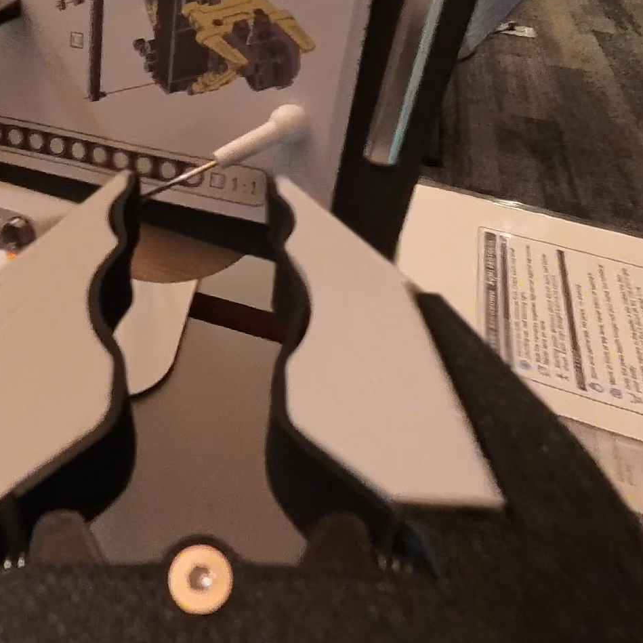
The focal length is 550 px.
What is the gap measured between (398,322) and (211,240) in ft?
0.29

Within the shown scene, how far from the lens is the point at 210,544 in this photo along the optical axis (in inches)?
9.83

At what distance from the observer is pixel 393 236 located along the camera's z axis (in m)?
0.16

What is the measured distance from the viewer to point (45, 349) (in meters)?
0.08

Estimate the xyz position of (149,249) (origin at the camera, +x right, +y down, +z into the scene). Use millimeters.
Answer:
(-56, -23, 169)

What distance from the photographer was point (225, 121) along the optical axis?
0.462ft

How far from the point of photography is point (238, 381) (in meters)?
0.30

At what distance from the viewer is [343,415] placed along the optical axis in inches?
3.06

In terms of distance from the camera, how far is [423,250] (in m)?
0.40

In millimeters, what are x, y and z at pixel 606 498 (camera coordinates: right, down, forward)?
(32, 19, 75)

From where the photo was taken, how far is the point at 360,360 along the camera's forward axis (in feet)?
0.28

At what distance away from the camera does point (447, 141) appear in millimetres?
1860

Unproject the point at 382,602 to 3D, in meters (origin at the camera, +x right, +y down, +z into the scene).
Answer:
(0.005, 0.025, 0.057)
